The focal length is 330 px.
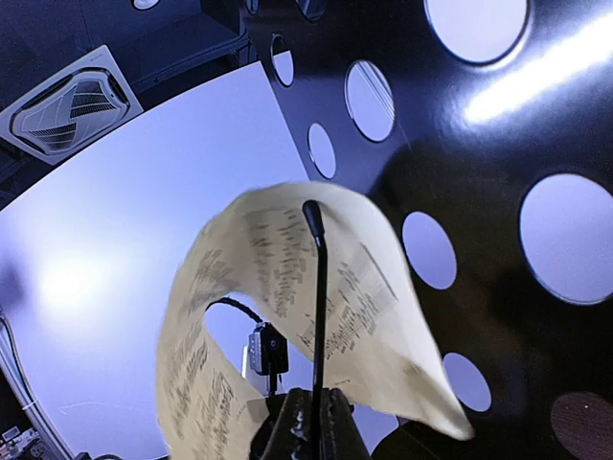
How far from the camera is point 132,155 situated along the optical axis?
545 millimetres

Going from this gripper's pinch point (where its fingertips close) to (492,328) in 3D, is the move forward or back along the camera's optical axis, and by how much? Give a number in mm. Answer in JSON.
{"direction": "back", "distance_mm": 27}

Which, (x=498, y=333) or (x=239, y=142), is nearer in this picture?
(x=498, y=333)

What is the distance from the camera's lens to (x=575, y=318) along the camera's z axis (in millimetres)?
43

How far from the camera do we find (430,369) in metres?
0.098

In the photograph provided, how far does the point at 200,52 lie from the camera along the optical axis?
245.9 centimetres

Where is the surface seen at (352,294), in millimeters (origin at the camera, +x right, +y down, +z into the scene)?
(15, 24, 117)

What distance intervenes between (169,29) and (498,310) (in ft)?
10.645

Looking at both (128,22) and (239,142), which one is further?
(128,22)

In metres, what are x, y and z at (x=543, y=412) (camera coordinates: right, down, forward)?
(0.054, 0.043, 0.054)

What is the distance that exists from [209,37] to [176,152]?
2.562m

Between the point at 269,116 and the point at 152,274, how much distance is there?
1.210ft

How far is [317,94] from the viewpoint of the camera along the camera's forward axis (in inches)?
4.20

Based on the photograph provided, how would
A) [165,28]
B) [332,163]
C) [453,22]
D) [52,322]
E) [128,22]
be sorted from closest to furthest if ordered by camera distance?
[453,22], [332,163], [52,322], [128,22], [165,28]

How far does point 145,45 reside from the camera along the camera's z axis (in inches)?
91.28

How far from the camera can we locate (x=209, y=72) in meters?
2.789

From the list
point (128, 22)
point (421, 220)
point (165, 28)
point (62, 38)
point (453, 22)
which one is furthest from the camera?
point (165, 28)

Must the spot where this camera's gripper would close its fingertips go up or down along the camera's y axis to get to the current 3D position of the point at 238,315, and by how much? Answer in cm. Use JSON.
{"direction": "down", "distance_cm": 10.3}

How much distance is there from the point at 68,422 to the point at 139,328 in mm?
301

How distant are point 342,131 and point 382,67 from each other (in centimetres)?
3.3

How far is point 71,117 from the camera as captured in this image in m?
1.702

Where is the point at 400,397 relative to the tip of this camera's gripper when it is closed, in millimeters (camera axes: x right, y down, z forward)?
(36, 16, 27)

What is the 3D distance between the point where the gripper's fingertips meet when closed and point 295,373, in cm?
52.4

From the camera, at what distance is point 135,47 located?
229.3cm

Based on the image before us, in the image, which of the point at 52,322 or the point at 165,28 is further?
the point at 165,28

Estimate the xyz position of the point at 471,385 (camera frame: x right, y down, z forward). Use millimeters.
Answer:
(47, 46, 80)

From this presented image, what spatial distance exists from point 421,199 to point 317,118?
5.7 cm
